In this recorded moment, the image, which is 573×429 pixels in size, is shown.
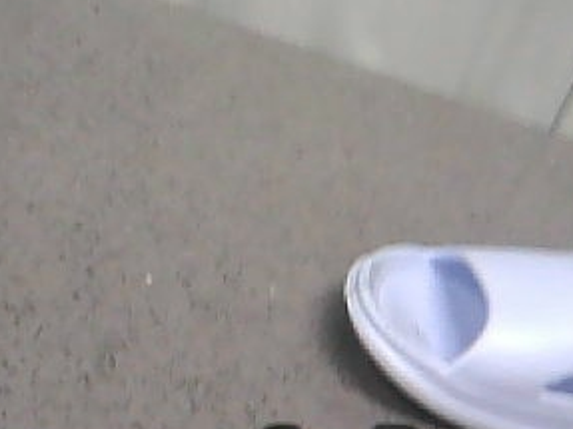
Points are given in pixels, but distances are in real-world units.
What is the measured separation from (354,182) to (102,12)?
0.573 feet

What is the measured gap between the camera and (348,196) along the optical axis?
0.483 metres

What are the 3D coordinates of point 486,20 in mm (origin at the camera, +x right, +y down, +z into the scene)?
(127, -123, 622)

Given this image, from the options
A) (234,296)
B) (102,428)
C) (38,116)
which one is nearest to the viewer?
(102,428)

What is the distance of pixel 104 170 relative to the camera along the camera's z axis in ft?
1.395

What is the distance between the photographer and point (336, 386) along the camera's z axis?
0.363 m

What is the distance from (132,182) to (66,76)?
0.085 metres

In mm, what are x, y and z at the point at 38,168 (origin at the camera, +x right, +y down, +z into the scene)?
(-100, -19, 408)

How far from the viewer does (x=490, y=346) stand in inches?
13.82

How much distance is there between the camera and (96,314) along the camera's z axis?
1.148ft

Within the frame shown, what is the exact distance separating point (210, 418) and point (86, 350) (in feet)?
0.155

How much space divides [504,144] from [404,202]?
0.140 metres

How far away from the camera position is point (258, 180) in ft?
1.523

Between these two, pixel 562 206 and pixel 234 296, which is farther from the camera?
pixel 562 206

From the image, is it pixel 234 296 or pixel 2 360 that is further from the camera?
pixel 234 296

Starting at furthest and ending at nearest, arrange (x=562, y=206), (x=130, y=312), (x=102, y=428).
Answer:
(x=562, y=206), (x=130, y=312), (x=102, y=428)

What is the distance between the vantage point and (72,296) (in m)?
0.353

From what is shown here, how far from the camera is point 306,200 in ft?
1.528

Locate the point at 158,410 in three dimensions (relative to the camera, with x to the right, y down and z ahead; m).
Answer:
(-0.041, 0.064, 0.323)

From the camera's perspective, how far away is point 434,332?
0.373 m

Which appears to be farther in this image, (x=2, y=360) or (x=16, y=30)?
(x=16, y=30)

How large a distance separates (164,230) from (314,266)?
0.066 meters

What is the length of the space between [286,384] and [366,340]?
3.3 centimetres
